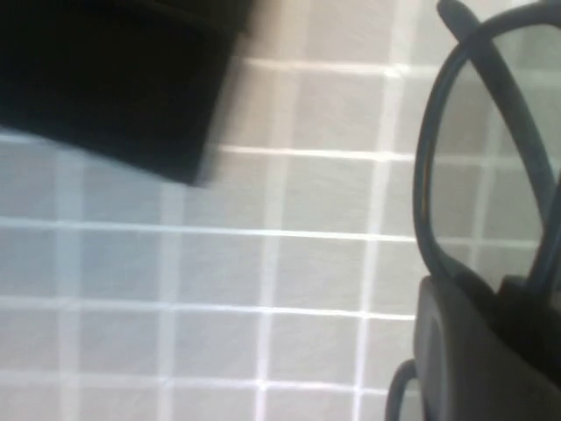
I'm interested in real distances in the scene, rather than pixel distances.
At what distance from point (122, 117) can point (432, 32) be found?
0.458ft

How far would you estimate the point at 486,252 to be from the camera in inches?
9.85

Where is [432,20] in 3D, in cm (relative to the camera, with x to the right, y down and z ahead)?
(7.0, -8.6, 23.4)

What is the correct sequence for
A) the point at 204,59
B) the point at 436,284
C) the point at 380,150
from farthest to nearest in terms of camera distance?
the point at 380,150, the point at 204,59, the point at 436,284

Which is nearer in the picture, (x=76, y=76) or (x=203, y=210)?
(x=76, y=76)

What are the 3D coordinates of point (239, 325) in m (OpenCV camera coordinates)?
(-0.016, 0.054, 0.258)

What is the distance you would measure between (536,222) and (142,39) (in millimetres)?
194

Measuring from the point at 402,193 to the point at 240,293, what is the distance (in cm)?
9.1

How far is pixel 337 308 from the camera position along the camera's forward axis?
0.256 meters

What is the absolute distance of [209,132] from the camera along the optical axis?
22.2cm

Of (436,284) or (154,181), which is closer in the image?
(436,284)

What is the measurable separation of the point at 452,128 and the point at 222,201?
11.1 cm

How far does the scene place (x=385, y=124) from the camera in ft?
0.793

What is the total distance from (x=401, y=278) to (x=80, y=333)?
159 millimetres

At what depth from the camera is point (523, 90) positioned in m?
0.238

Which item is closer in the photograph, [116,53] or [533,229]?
[116,53]

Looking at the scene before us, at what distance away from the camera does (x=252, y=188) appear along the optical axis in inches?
9.73

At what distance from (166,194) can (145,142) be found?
1.31 inches

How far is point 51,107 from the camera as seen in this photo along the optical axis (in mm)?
223

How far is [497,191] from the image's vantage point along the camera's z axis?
24.6cm

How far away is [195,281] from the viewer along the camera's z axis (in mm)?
255

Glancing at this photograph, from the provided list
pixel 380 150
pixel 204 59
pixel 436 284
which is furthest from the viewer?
pixel 380 150

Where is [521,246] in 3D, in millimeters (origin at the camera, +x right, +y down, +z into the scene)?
(117, 14, 250)
